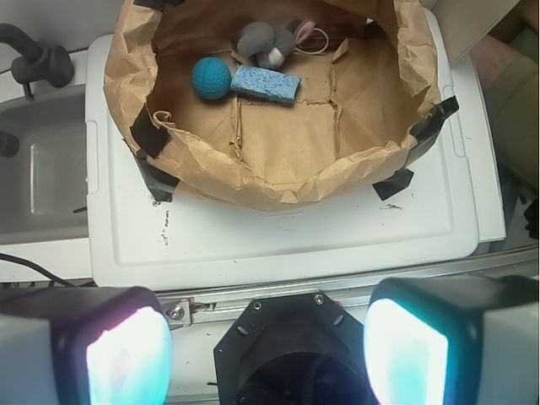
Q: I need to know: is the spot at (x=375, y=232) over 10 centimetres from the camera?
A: yes
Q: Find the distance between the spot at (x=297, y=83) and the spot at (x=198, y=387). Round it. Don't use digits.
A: thirty-three centimetres
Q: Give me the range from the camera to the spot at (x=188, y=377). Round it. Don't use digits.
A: twenty-eight centimetres
